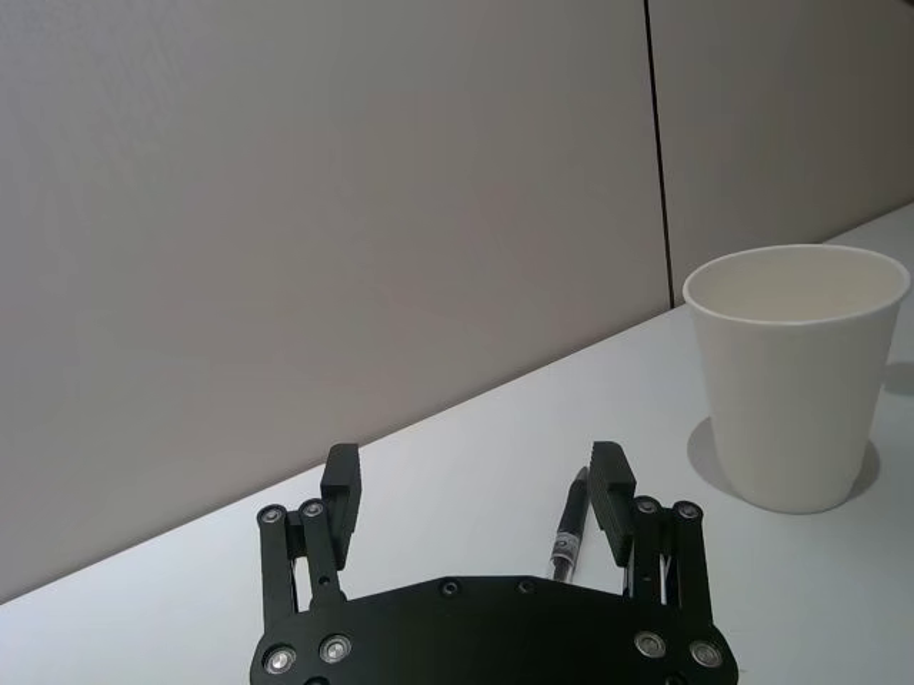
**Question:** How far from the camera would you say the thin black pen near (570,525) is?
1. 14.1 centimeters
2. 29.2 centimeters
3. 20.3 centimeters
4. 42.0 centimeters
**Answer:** 2.

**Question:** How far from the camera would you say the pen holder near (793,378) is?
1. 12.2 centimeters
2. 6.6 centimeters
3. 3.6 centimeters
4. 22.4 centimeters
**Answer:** 4.

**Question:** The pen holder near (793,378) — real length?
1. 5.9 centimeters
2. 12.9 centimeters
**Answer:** 2.

